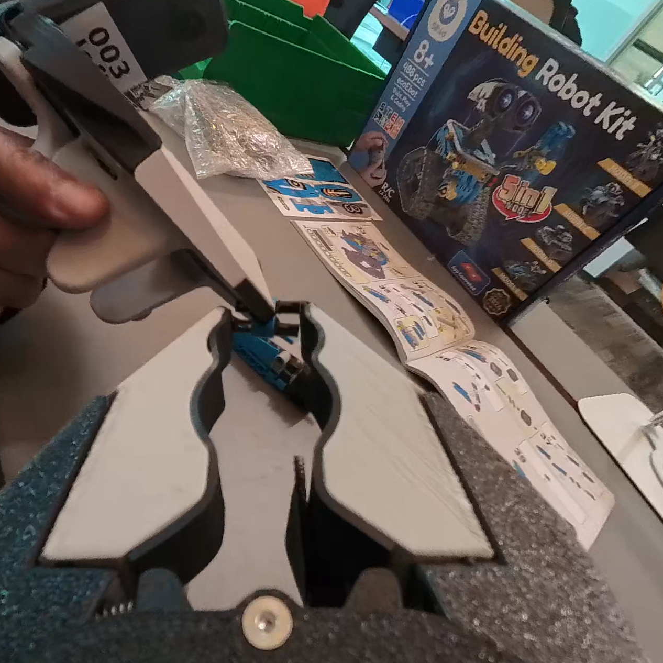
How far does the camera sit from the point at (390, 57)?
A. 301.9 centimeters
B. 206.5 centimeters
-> B.
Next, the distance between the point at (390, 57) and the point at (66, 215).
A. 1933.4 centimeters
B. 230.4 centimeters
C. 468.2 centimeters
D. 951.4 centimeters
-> B.
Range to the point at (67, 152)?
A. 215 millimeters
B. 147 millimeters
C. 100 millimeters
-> B.
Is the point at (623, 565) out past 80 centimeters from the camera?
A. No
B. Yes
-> A.
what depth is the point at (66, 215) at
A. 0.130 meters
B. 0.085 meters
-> A.
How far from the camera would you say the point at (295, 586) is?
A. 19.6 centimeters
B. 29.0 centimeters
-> A.
